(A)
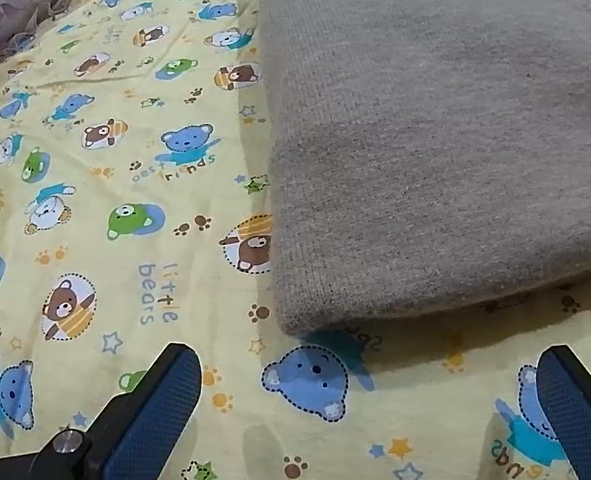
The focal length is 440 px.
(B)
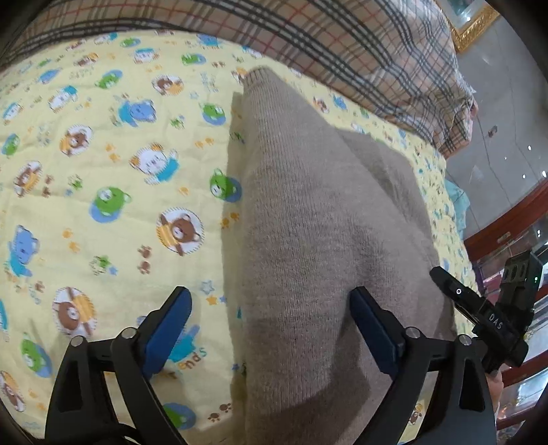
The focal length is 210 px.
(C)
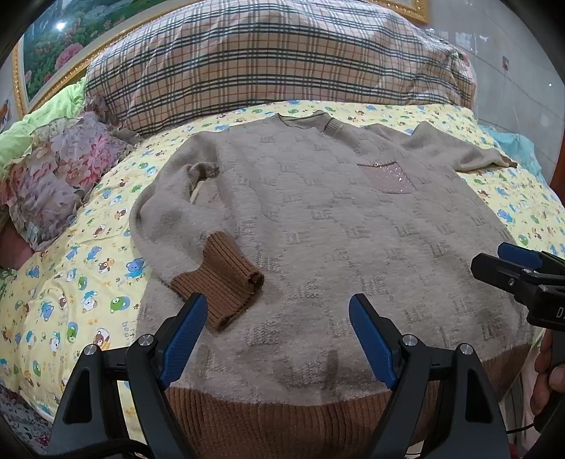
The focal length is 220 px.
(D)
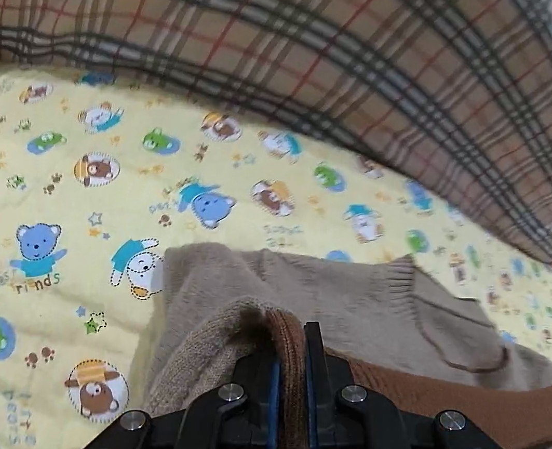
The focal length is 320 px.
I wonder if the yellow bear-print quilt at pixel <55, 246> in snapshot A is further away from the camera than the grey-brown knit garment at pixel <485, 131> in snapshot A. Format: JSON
{"result": true}
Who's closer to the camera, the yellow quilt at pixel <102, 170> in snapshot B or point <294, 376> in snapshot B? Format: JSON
{"result": "point <294, 376> in snapshot B"}
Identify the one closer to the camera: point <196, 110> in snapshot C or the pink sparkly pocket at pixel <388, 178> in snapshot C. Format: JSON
{"result": "pink sparkly pocket at pixel <388, 178> in snapshot C"}
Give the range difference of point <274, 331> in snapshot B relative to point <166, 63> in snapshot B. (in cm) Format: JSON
{"result_cm": -6}
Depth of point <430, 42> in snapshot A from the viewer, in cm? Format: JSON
{"result_cm": 16}
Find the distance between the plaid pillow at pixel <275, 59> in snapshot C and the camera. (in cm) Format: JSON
{"result_cm": 44}
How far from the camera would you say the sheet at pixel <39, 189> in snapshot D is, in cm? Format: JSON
{"result_cm": 16}
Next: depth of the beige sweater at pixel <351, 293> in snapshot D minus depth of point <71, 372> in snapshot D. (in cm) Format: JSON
{"result_cm": 8}
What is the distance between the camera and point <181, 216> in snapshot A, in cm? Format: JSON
{"result_cm": 20}
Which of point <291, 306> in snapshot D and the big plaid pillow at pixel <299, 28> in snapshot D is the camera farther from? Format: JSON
{"result": "big plaid pillow at pixel <299, 28> in snapshot D"}
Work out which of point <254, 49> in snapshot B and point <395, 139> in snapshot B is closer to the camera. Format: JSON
{"result": "point <254, 49> in snapshot B"}
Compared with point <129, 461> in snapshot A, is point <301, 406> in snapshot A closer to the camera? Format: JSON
{"result": false}
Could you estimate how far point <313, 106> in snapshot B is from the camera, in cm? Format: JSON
{"result_cm": 28}
